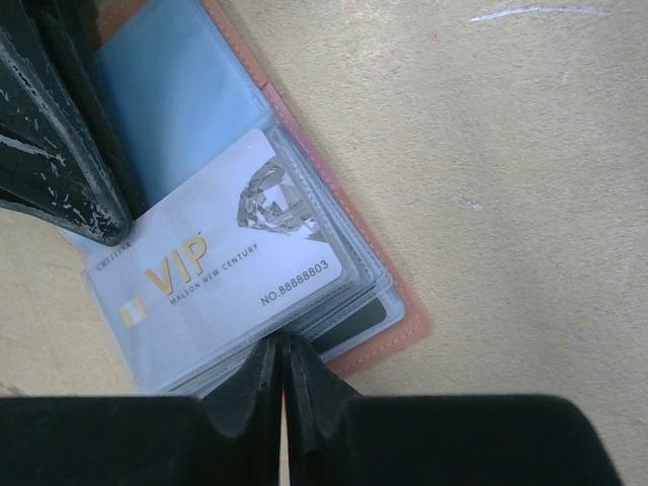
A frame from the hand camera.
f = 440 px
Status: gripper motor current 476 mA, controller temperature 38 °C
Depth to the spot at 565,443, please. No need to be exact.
The camera is 0.03 metres from the spot at 565,443.
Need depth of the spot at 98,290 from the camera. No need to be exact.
Close to 0.15 metres.
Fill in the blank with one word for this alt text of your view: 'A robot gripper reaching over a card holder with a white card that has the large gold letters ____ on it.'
VIP
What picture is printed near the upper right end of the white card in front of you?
a cut diamond
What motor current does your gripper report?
476 mA
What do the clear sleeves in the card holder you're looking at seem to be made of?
transparent plastic
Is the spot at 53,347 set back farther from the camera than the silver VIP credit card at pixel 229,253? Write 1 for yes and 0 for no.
1
